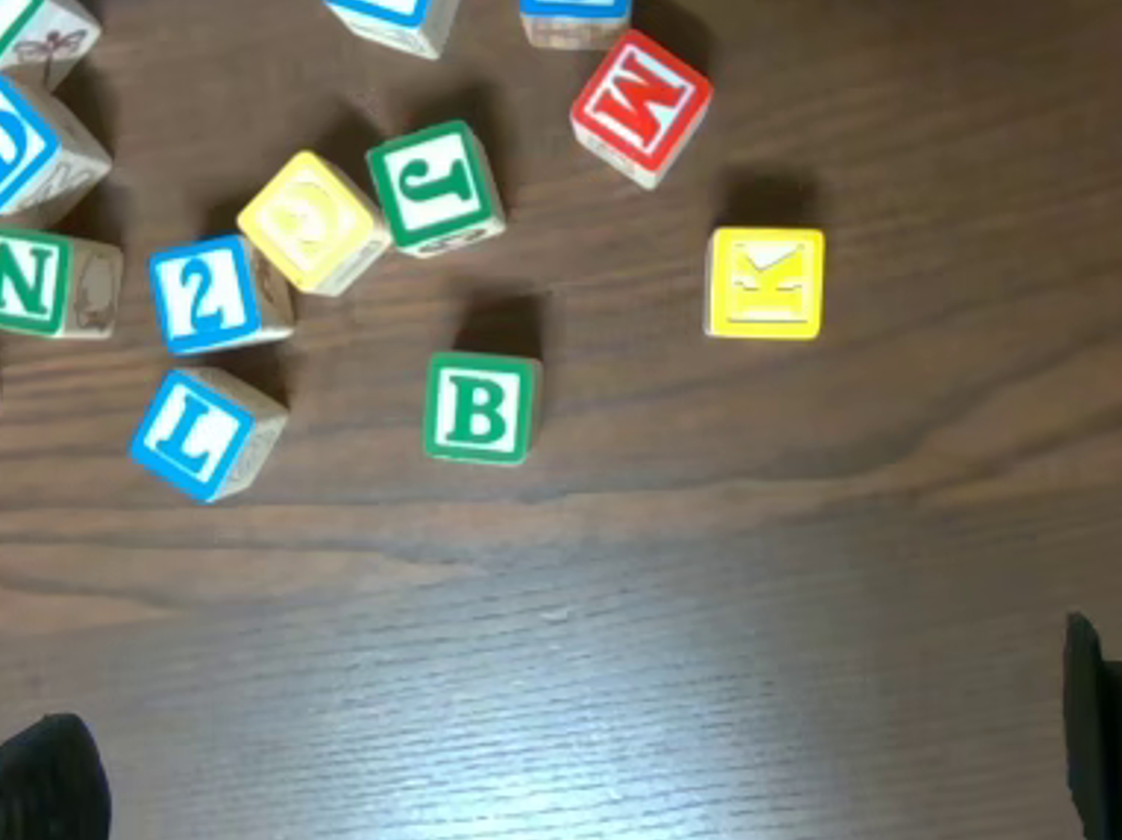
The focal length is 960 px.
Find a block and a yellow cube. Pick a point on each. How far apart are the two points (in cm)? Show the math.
Block: pixel (210, 427), depth: about 28.2 cm
Yellow cube: pixel (765, 262), depth: about 26.6 cm
Offset across the image: about 16.7 cm
Depth offset = 28.2 - 26.6 = 1.6 cm
Straight-line distance = sqrt(offset across the image^2 + depth offset^2) = sqrt(16.7^2 + 1.6^2) = 16.8 cm
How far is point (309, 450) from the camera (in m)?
0.312
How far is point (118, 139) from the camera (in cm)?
30.9
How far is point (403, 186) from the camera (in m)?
0.272
